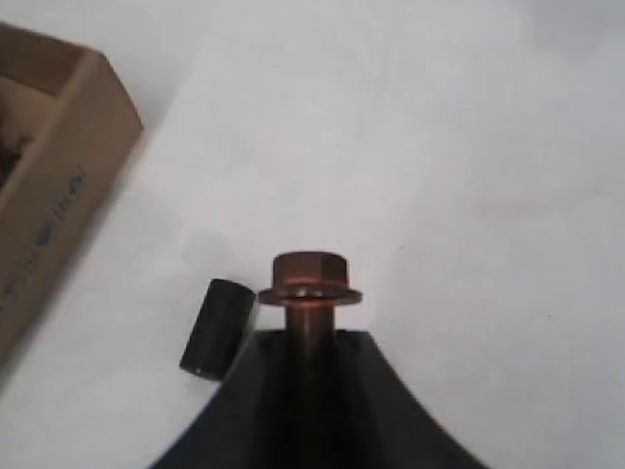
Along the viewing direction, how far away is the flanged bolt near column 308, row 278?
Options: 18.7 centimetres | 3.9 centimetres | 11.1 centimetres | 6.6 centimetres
11.1 centimetres
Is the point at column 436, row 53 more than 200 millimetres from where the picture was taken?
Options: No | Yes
Yes
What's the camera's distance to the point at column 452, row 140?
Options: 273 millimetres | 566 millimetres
273 millimetres
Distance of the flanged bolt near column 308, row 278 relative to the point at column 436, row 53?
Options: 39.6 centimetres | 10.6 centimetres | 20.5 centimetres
20.5 centimetres
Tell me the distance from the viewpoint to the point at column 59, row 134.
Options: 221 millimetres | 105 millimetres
221 millimetres
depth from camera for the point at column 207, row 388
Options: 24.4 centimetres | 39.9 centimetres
24.4 centimetres
